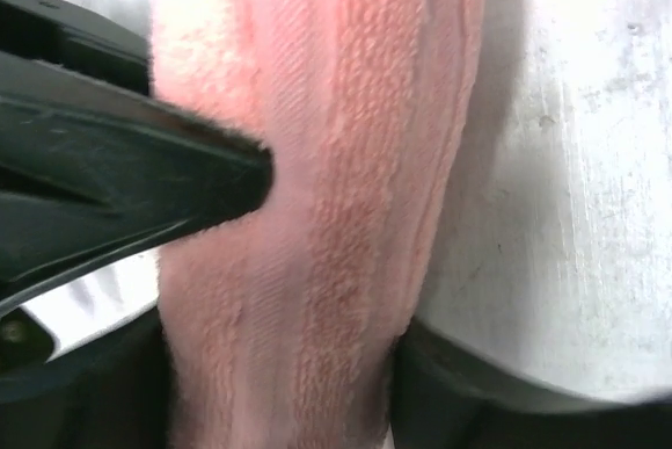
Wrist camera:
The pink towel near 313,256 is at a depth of 10 centimetres.
